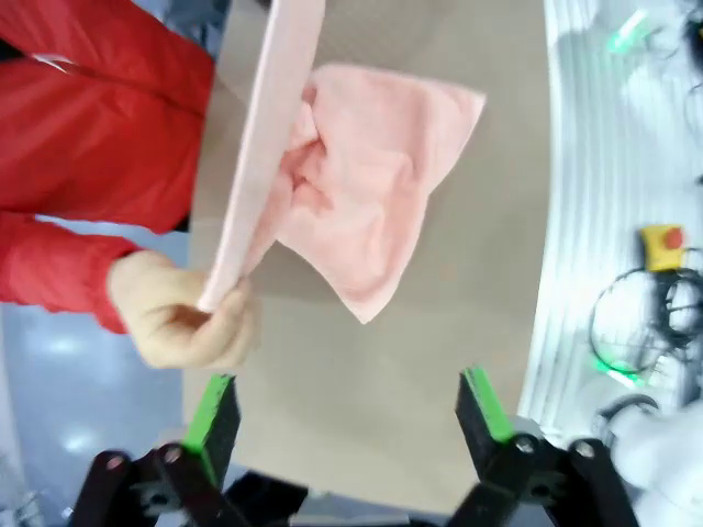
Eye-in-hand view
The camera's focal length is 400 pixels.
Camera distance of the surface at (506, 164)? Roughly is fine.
I'd estimate 55 centimeters.
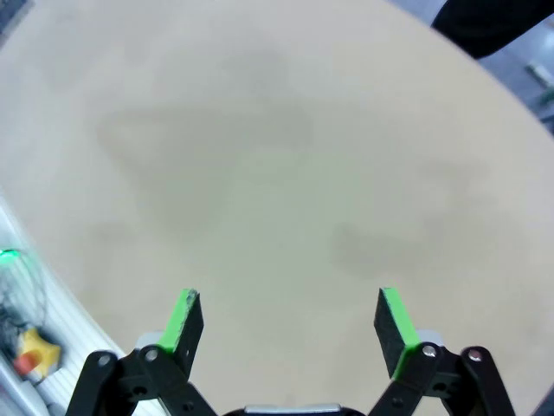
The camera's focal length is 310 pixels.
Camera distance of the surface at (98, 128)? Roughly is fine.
I'd estimate 39 centimeters.
